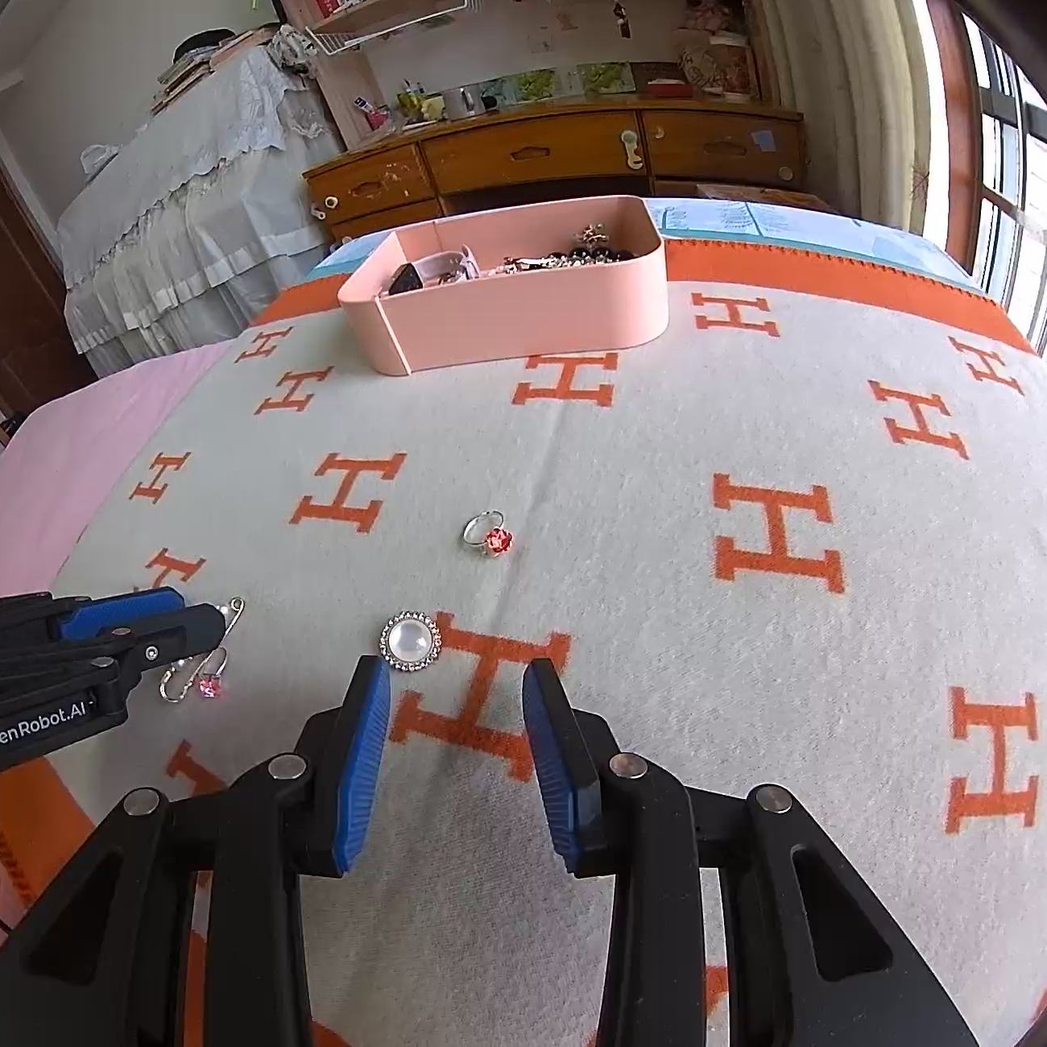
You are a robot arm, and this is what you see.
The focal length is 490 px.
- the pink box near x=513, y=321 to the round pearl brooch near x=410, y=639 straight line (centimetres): 16
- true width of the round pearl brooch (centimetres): 2
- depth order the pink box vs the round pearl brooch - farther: pink box
